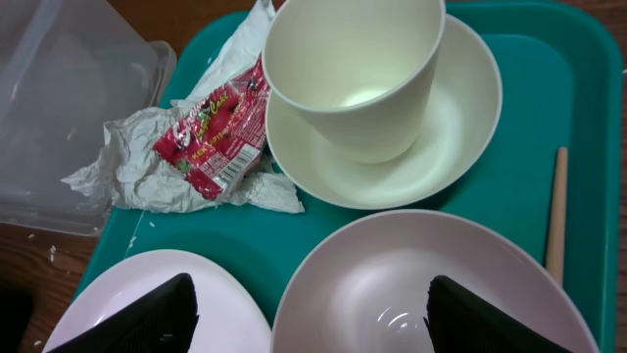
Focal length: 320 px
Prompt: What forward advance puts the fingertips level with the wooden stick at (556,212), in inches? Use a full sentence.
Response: The along-axis distance from the fingertips to the wooden stick at (556,212) works out to 2.5 in.

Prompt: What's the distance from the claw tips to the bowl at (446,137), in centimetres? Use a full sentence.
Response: Measured from the fingertips, the bowl at (446,137) is 13.4 cm away.

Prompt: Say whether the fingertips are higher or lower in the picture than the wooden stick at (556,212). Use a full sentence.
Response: The fingertips are lower in the picture.

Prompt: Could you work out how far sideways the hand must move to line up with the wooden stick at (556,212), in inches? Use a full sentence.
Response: The left/right gap between the gripper fingers and the wooden stick at (556,212) measures 4.8 in to the right.

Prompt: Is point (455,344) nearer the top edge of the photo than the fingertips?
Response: No.

